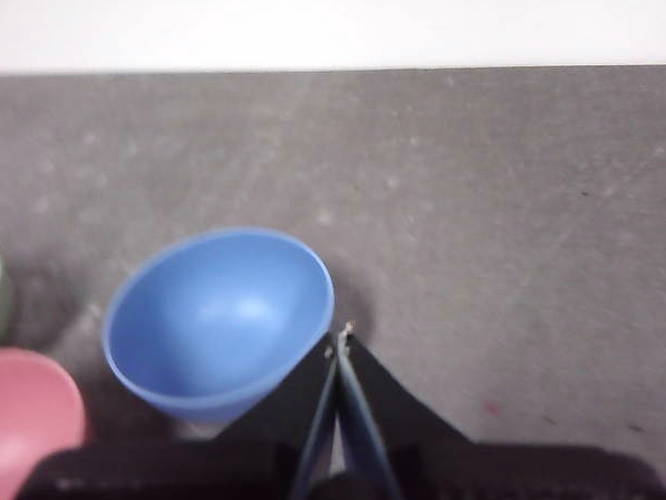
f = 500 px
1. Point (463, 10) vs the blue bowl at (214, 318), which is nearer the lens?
The blue bowl at (214, 318).
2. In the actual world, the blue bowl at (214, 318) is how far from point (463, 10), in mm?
538 millimetres.
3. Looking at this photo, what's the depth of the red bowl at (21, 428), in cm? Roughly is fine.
34 centimetres.
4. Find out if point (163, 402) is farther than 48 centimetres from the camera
No.
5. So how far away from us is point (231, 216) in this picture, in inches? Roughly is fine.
20 inches.
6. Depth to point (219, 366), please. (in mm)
370 millimetres.
